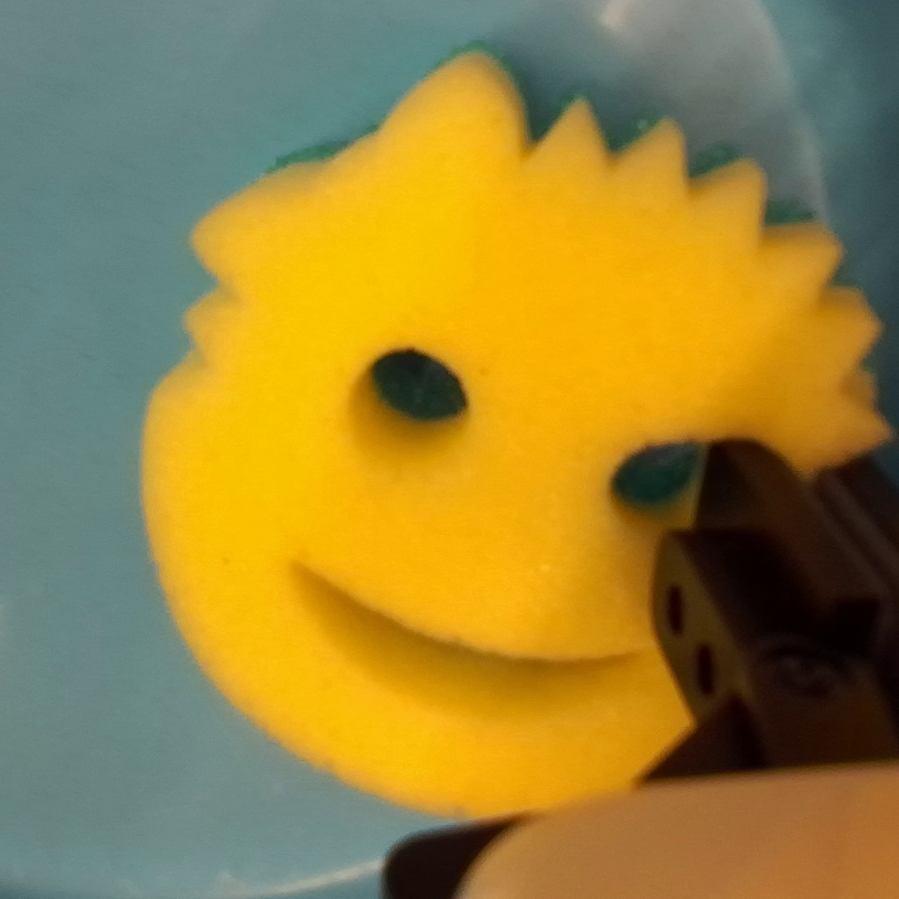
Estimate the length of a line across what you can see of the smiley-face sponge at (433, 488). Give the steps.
Physical size ≈ 9.9 cm
Endpoints: (268, 731), (677, 132)
Size in pixels = √((677 − 268)² + (731 − 132)²) = 725 px
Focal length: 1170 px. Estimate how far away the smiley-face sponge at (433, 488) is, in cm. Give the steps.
Depth = focal length × physical size ÷ size in pixels = 1170 × 9.9 ÷ 725 = 16.0 cm
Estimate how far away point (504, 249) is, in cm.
14.5
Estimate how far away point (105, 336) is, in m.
0.188
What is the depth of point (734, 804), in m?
0.078
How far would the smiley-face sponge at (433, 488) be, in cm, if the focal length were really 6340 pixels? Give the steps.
Depth = focal length × physical size ÷ size in pixels = 6340 × 9.9 ÷ 725 = 86.6 cm
